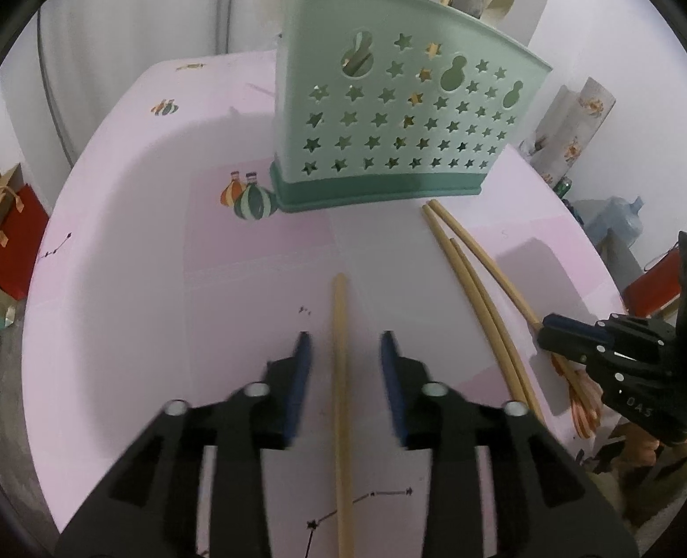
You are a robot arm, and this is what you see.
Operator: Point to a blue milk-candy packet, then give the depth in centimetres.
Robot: not visible
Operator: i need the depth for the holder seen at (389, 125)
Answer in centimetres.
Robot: about 13.7 cm
